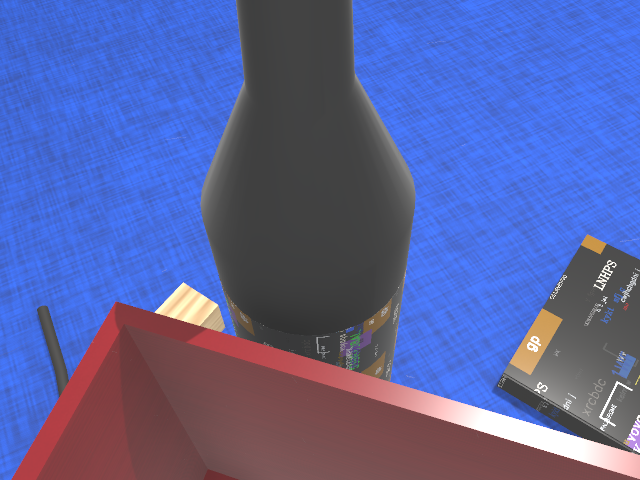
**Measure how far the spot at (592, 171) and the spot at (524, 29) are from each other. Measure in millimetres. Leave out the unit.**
168

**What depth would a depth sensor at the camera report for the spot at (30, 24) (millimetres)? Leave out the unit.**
598

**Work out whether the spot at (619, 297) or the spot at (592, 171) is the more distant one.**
spot at (592, 171)

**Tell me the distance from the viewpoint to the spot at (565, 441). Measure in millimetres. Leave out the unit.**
193

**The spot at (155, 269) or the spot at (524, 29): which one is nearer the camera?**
spot at (155, 269)

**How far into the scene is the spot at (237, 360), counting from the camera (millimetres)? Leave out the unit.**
213

